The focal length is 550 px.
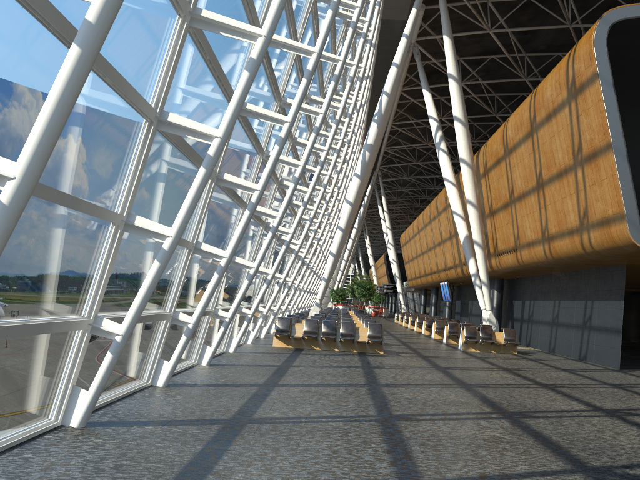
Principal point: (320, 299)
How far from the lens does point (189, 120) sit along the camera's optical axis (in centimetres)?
568

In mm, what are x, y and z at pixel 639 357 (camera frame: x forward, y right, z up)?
(21266, 12338, -2238)

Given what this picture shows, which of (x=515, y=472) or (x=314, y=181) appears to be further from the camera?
(x=314, y=181)

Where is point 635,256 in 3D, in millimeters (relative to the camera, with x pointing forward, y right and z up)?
(13754, 7870, 1080)

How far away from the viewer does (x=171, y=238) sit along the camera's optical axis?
562 centimetres

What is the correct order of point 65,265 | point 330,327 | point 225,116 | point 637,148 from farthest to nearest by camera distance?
point 637,148 > point 330,327 > point 225,116 > point 65,265

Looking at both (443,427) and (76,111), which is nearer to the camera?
(76,111)

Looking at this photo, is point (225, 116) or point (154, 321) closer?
point (225, 116)

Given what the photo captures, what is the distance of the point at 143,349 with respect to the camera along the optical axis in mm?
7835

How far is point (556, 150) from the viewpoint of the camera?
15.1m

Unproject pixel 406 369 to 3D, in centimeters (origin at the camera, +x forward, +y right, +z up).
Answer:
(1268, 199, -159)

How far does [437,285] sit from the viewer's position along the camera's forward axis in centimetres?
4183

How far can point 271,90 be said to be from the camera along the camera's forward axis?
1032 cm

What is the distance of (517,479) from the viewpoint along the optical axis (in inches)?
192

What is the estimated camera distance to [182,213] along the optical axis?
5625 mm

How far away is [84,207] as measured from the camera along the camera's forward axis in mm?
4801

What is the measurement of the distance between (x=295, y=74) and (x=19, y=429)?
31.0 ft

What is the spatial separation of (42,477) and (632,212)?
41.3 feet

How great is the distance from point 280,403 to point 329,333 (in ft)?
28.1

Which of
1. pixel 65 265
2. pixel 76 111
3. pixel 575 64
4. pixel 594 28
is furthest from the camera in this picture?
pixel 575 64

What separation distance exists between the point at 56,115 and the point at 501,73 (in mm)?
40079

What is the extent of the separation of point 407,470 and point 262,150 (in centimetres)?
766

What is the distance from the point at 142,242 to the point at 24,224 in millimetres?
2391
